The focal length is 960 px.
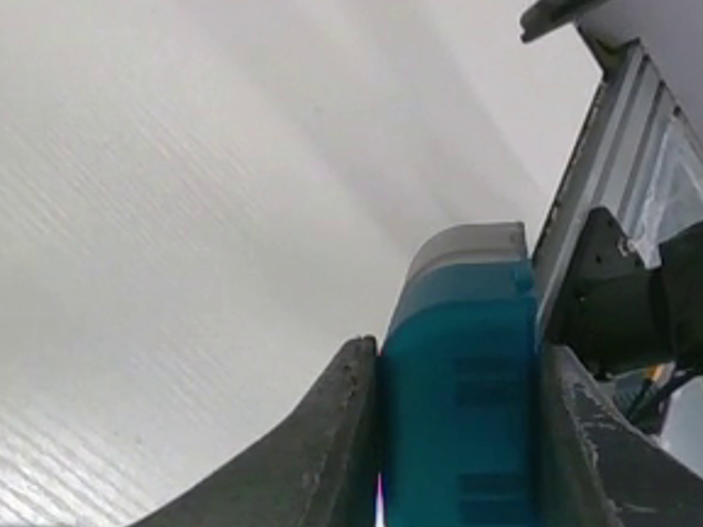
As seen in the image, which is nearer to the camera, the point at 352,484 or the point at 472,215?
the point at 352,484

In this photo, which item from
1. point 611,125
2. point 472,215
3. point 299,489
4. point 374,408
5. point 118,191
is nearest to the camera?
point 299,489

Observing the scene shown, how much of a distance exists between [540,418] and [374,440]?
0.02 metres

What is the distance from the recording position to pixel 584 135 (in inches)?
28.46

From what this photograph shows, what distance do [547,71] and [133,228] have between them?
384mm

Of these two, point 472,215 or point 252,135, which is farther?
point 472,215

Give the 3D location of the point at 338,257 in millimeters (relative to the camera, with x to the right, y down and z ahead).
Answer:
(-5, -3, 490)

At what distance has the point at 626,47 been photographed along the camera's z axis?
802 millimetres

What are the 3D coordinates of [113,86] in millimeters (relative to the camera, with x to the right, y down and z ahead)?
(-100, -75, 419)

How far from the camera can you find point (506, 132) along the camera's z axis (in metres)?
0.63

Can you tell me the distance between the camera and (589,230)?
655 millimetres

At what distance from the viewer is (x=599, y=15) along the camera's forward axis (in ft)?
2.61

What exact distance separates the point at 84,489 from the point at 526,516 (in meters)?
0.27

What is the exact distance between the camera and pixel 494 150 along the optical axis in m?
0.61

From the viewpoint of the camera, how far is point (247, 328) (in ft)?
1.44

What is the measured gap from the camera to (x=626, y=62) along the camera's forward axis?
0.79 meters

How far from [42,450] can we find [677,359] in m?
0.35

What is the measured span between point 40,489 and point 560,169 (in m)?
0.43

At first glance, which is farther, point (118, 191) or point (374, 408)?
point (118, 191)

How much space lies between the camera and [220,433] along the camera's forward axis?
1.360 ft

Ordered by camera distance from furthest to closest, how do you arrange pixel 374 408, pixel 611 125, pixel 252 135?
pixel 611 125
pixel 252 135
pixel 374 408

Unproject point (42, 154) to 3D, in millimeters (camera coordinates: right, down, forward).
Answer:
(-119, -43, 389)

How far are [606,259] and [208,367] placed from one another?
34.0cm
